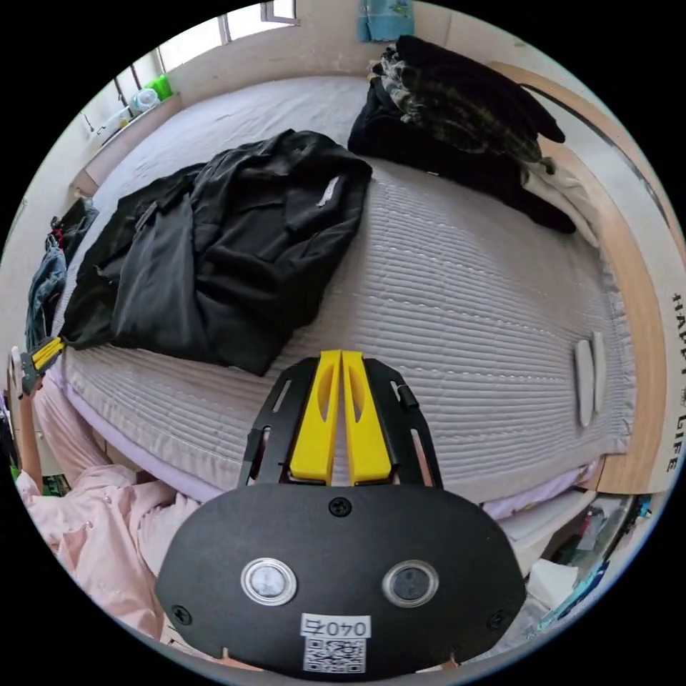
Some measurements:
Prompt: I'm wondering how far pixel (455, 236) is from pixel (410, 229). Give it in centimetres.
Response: around 7.8 centimetres

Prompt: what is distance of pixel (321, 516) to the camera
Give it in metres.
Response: around 0.042 metres

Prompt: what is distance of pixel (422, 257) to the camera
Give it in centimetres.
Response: around 25.0 centimetres

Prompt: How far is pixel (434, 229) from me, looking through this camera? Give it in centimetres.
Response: around 26.0 centimetres

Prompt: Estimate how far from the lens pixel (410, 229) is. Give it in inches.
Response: around 10.1 inches

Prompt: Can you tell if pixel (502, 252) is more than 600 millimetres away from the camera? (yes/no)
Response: no

